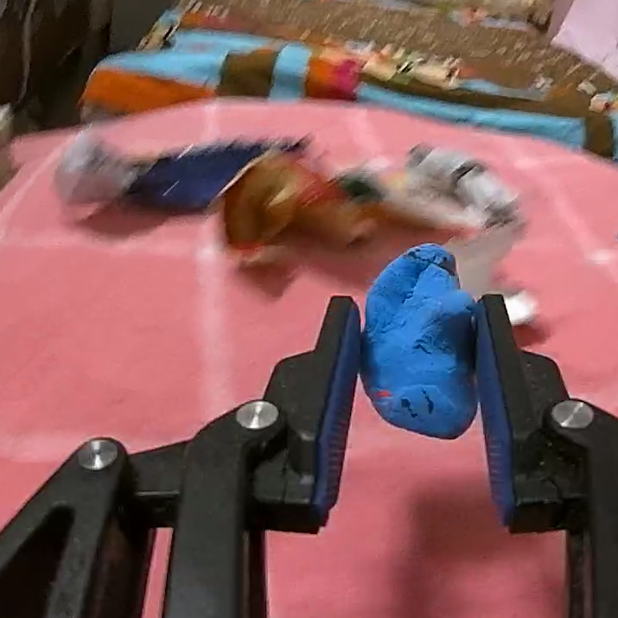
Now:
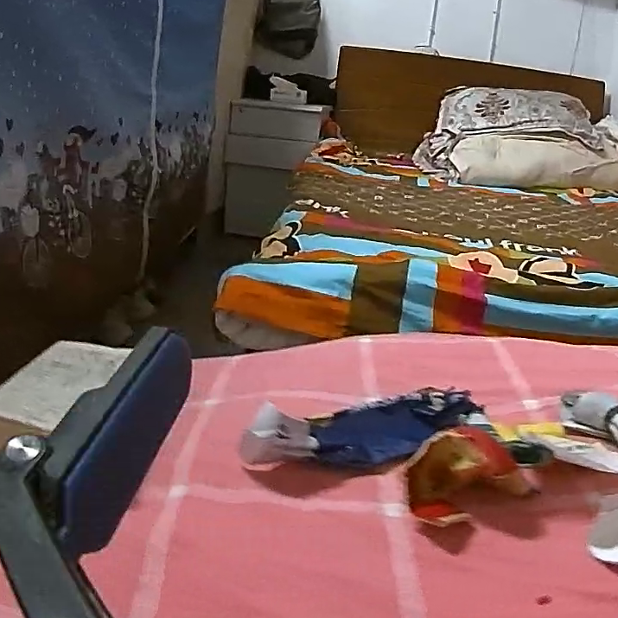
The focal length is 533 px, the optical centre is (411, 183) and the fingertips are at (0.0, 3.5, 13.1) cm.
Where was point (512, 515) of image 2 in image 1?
[339, 265]
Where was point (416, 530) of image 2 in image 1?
[230, 274]
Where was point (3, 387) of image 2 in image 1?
out of view
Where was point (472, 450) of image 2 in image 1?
[288, 182]
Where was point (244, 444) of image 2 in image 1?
[59, 185]
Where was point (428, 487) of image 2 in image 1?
[247, 230]
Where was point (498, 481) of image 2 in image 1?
[319, 220]
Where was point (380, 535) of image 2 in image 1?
[191, 278]
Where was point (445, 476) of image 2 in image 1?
[264, 216]
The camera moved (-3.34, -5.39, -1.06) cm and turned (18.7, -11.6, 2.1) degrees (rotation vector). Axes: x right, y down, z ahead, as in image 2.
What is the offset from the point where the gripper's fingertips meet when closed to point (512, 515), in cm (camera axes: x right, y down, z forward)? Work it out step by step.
Same point in image 1: (339, 265)
Lens distortion: too large to triangulate
Depth by eye ≈ 22.3 cm
Right of the camera ≈ 5.0 cm
Down from the camera ≈ 16.4 cm
Offset = (right, down, depth) - fingertips = (5.0, 16.4, 22.3) - (0.0, 3.5, 13.1) = (5.0, 12.9, 9.2) cm
Is that point where the fingertips would close? no
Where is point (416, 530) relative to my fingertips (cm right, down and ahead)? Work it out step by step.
Same point in image 1: (230, 274)
Lens distortion: too large to triangulate
Depth by eye ≈ 20.9 cm
Right of the camera ≈ 0.2 cm
Down from the camera ≈ 16.1 cm
Offset = (right, down, depth) - fingertips = (0.2, 16.1, 20.9) - (0.0, 3.5, 13.1) = (0.2, 12.6, 7.8) cm
Is that point where the fingertips would close? no
